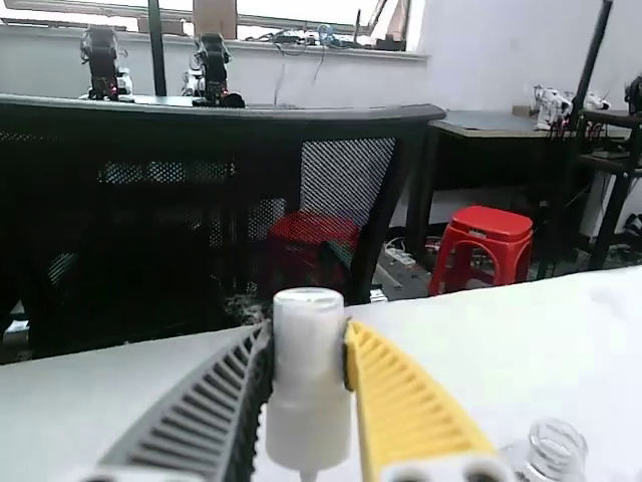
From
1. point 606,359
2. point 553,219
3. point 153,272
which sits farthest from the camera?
point 553,219

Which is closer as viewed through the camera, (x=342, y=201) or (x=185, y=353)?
(x=185, y=353)

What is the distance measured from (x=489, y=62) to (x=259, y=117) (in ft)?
6.744

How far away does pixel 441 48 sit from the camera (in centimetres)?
209.7

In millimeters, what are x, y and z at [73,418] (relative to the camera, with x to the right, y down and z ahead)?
(-178, 126, 326)

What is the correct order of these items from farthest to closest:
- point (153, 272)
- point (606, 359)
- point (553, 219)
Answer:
point (553, 219), point (153, 272), point (606, 359)

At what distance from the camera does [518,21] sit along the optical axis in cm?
214.1

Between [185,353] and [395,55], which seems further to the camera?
[395,55]

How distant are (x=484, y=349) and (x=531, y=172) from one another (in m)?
2.066

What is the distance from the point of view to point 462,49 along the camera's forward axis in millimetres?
2122

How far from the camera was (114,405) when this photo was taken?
0.337m

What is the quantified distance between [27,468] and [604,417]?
1.281 ft

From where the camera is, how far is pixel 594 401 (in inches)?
13.33

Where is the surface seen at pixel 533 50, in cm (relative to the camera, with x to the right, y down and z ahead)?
(102.3, -93.0, 220.4)

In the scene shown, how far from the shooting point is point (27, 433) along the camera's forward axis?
0.312 meters

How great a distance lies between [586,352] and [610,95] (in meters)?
2.424

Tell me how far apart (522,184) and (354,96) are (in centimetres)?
92.4

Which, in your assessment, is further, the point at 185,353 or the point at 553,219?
the point at 553,219

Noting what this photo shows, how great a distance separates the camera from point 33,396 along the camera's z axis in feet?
1.132

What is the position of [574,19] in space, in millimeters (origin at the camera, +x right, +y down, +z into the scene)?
(1221, -1081, 2194)

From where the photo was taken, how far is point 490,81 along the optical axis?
220.8 cm

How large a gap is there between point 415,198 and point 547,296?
1715 mm

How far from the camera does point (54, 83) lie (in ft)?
5.878
